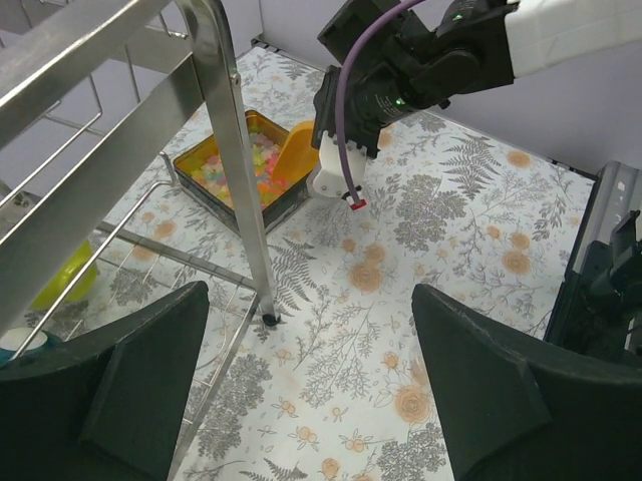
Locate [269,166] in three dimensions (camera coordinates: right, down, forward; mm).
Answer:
(-70, -124, 633)

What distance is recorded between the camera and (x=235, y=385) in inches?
18.21

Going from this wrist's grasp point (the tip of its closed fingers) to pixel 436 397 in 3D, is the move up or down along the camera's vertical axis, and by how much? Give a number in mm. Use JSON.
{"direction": "down", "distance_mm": 30}

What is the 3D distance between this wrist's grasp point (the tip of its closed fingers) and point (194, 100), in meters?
0.134

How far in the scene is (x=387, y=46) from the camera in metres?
0.343

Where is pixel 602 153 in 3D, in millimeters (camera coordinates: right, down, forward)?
(495, -155, 665)

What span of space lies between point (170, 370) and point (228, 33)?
0.158 m

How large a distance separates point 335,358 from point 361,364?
3.2cm

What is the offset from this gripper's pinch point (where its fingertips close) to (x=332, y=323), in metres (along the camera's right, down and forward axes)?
(0.026, 0.084, 0.357)

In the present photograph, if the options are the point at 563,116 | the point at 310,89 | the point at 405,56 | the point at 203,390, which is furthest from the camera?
the point at 310,89

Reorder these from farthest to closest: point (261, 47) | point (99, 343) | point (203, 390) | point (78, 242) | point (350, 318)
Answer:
point (261, 47) → point (350, 318) → point (203, 390) → point (78, 242) → point (99, 343)

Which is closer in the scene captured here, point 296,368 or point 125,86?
point 296,368

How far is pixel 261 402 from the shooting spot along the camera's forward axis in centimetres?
45.3

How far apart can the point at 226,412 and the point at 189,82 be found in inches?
14.46

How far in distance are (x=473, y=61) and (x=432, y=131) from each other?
418mm

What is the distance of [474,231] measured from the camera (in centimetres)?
58.9

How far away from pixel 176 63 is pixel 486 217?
1.698 feet

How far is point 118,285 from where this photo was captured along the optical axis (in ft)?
1.744

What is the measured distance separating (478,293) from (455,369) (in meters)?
0.468

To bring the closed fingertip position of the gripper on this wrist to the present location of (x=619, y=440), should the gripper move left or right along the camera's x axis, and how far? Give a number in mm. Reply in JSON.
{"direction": "right", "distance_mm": 44}

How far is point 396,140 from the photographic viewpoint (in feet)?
2.275

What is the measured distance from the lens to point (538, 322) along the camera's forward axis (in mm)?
511

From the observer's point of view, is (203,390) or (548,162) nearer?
(203,390)

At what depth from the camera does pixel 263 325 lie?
0.504 metres

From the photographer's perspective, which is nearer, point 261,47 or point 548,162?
point 548,162

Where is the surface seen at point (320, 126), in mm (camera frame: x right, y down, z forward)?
(9, -135, 453)

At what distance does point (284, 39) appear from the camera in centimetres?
86.0
